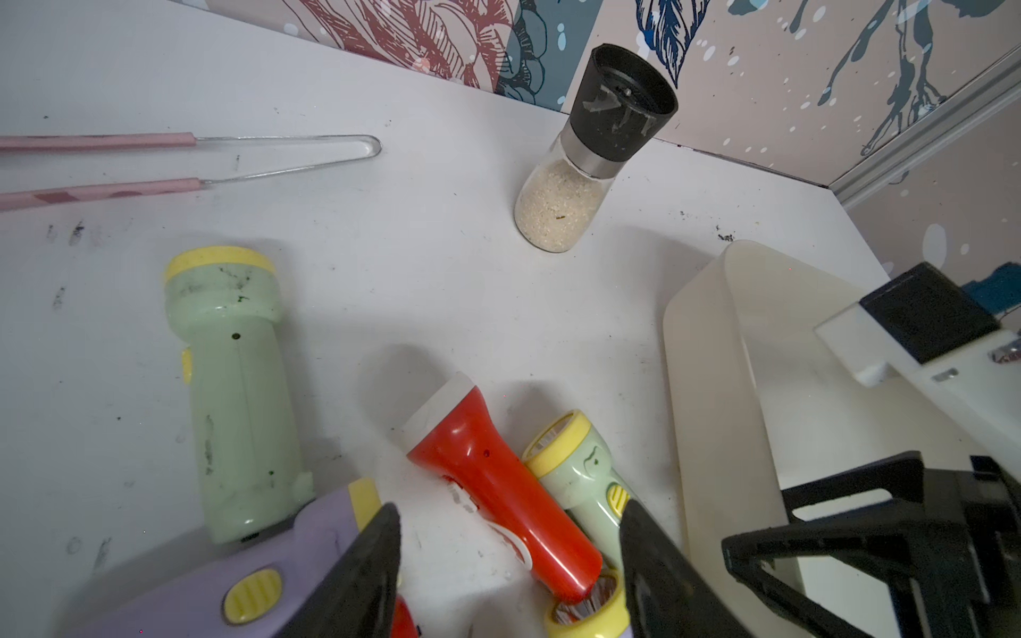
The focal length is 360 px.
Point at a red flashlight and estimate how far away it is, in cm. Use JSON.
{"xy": [498, 475], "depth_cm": 17.6}
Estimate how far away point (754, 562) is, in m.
0.163
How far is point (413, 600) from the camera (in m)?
0.173
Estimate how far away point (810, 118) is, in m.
0.525
